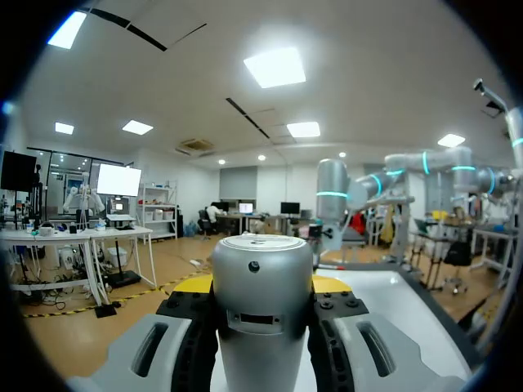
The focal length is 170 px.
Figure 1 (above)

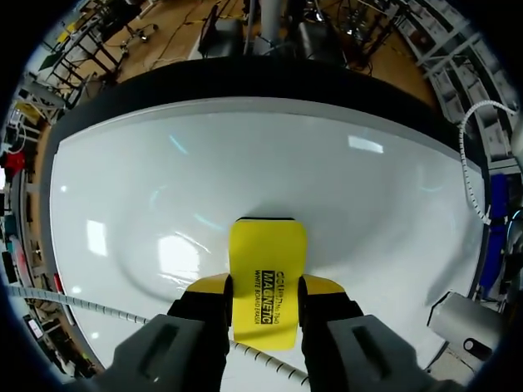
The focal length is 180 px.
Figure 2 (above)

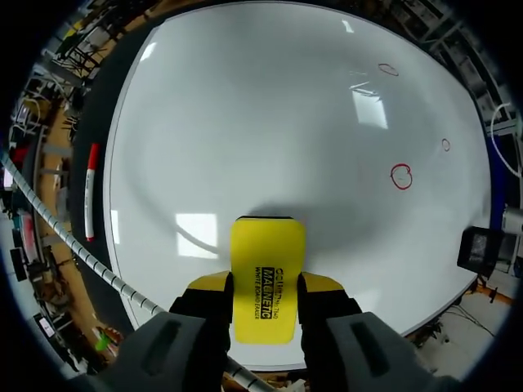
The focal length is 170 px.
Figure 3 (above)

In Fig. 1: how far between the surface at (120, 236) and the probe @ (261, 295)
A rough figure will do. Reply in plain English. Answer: Approximately 187 centimetres.
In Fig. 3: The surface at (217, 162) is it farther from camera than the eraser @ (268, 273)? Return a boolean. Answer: True
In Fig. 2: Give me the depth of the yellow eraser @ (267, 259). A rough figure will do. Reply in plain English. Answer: Roughly 10 centimetres.
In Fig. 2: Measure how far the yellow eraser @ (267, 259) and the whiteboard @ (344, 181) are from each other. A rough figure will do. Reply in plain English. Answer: Around 9 centimetres, point to point.
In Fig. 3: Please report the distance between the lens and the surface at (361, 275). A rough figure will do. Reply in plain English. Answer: Somewhere near 15 centimetres.
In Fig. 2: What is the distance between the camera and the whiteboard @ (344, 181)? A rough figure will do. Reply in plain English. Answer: Estimated at 13 centimetres.
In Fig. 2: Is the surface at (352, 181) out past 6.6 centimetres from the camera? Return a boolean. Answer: True
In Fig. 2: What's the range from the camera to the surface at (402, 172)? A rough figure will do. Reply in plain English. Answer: About 13 centimetres from the camera.
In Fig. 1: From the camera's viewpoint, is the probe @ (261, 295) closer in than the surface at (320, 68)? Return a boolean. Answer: True
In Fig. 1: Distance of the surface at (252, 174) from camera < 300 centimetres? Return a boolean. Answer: False
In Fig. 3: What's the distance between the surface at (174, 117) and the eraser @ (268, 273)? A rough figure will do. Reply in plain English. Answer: 17 centimetres or so.
